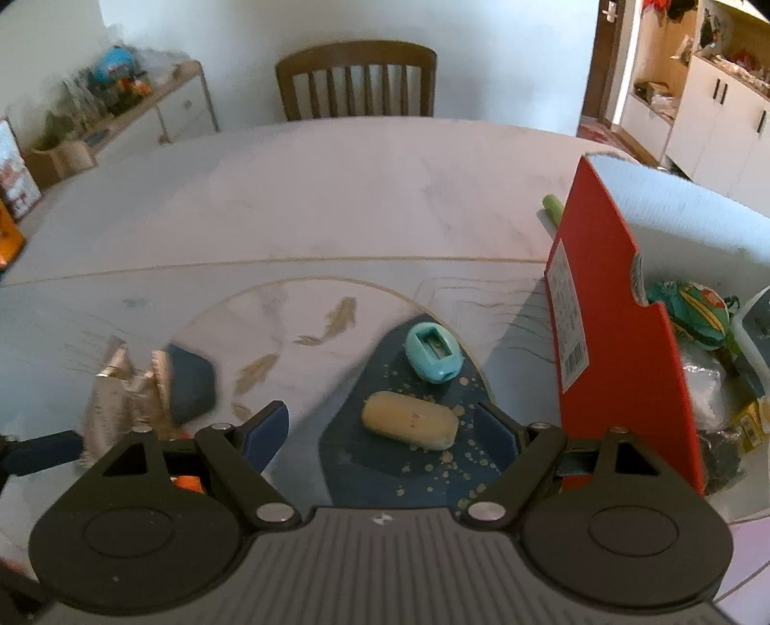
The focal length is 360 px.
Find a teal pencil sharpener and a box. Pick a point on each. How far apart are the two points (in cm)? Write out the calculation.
Teal pencil sharpener: pixel (434, 355), depth ≈ 20.5 cm
Box: pixel (595, 298), depth ≈ 16.4 cm
Difference in the image plane ≈ 8.7 cm
Depth difference = 20.5 − 16.4 = 4.1 cm
Total distance = √(difference in the image plane² + depth difference²) = √(8.7² + 4.1²) = 9.6 cm
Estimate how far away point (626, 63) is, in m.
1.689
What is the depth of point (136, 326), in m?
0.247
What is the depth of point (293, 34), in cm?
78.0
